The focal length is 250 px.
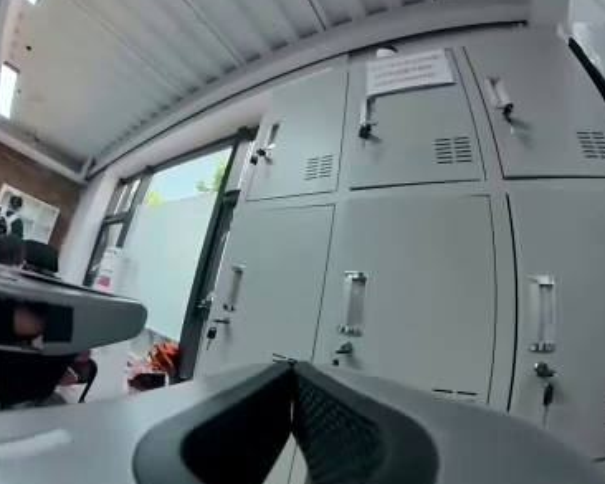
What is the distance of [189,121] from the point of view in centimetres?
204.0

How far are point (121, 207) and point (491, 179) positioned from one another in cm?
385.2

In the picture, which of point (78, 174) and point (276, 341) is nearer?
point (276, 341)

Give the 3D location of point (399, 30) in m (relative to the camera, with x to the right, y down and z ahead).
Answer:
(0.559, -1.208, 1.122)

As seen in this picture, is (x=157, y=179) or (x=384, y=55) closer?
(x=384, y=55)

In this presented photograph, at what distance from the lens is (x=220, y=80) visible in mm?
1799

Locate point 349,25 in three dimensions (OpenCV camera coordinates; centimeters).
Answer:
(30.3, -136.2, 126.5)

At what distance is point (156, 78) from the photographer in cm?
183.2

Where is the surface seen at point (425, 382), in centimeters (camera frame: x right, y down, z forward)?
(18.2, 20.7, 31.9)

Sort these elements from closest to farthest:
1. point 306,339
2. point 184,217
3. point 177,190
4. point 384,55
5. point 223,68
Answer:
point 306,339 < point 384,55 < point 223,68 < point 184,217 < point 177,190

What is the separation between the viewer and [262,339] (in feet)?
1.576

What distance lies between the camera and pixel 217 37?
1.458m

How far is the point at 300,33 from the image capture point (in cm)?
141.6

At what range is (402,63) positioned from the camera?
545 millimetres

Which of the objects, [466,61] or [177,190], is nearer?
[466,61]

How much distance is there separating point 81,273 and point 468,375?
4.107m

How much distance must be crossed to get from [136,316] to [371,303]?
34.8cm

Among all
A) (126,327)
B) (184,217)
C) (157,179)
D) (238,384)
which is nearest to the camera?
(238,384)

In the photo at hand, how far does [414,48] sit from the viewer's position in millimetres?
1127

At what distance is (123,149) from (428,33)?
3.396 meters

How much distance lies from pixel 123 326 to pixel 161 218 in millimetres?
2549

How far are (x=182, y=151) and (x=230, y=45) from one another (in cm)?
126.4

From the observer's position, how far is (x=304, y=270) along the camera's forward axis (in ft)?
1.599
